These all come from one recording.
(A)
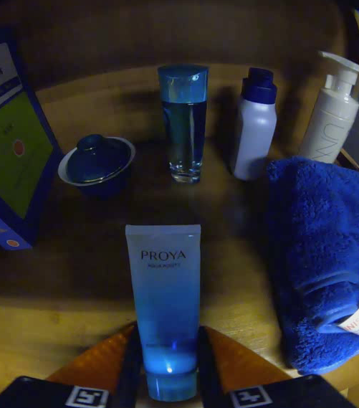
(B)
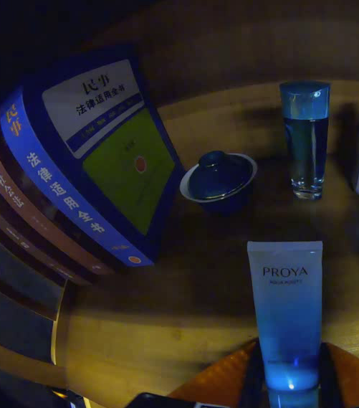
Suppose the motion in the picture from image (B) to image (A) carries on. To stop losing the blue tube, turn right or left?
left
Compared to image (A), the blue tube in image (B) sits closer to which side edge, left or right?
right
